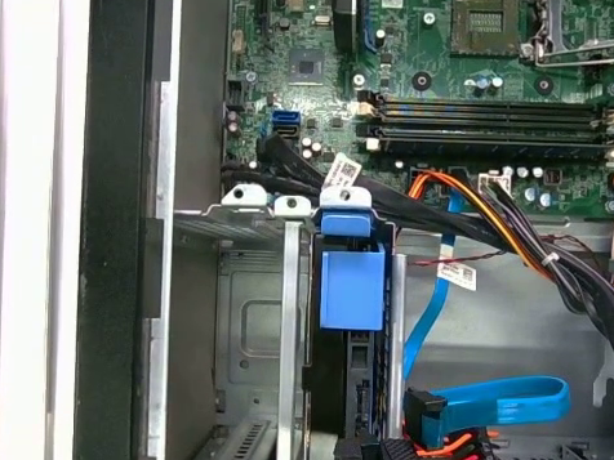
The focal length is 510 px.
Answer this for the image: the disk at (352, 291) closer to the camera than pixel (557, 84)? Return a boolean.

True

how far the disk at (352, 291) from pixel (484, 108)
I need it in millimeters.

About 189 mm apart.

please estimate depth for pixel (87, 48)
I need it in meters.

I'd estimate 0.169 m.

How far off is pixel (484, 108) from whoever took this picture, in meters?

It's 0.308 m away.

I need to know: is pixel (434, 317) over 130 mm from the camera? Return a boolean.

True

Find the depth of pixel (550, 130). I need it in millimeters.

Around 303 mm.

